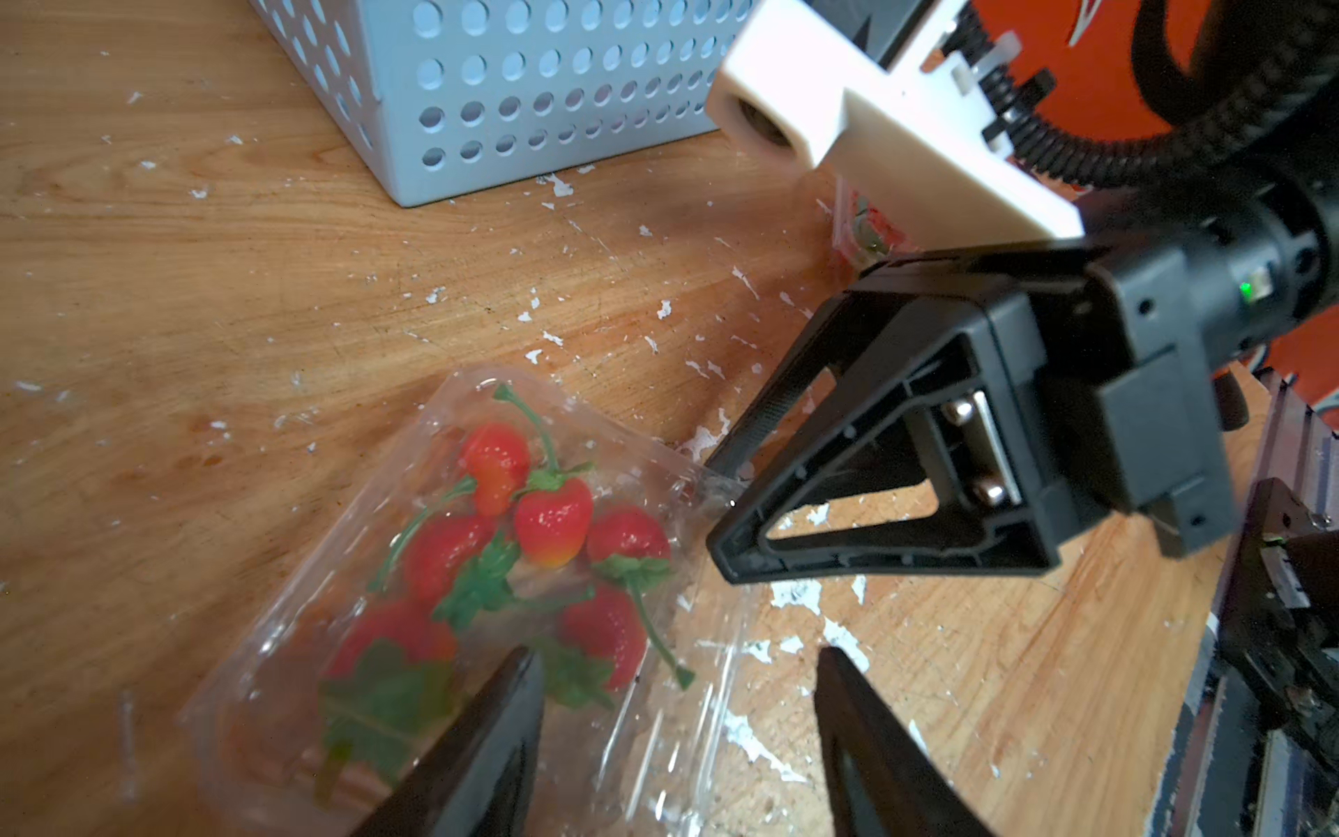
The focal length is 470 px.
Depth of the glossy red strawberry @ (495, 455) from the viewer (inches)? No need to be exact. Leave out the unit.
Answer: 6
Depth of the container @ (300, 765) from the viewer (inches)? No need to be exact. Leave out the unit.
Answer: 4
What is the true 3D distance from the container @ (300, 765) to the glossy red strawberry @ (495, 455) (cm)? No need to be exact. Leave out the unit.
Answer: 8
